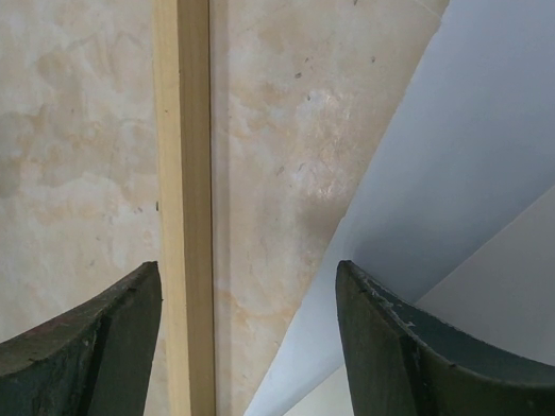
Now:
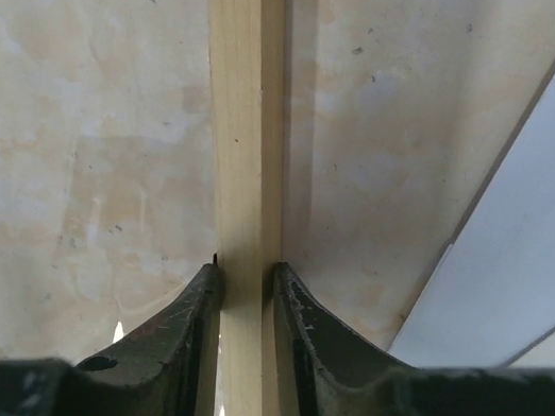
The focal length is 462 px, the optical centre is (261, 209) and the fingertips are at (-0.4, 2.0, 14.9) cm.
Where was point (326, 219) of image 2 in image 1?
[276, 212]
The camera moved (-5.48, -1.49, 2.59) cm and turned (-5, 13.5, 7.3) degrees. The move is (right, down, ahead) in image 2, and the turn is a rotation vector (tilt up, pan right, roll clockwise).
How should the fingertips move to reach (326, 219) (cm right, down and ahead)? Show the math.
Same point in image 1: (276, 212)
Lens distortion: small
With the camera's turn undone = (276, 212) rotated by (5, -13.5, -7.3) degrees = (164, 176)
Disparity in x = 164 - 326 = -162 px
Pixels from centre = 164 - 261 = -97 px
Depth = (focal length * move right - pixels from centre * move ahead) / disparity = (462 * (-5.48) - (-97) * 2.59) / (-162) = (-2531.76 - (-251.23)) / (-162) = -2280.53 / (-162) = 14.1 cm
Right of the camera = (x - centre x) * depth / focal length = (326 - 261) * 14.1 / 462 = 2.0 cm
Down from the camera = (y - centre y) * depth / focal length = (219 - 209) * 14.1 / 462 = 0.3 cm
From the fingertips = (right, down, depth) - fingertips = (2.0, 0.3, 14.1) - (-0.4, 2.0, 14.9) = (2.4, -1.7, -0.8) cm
Would the fingertips close on that exact spot? maybe
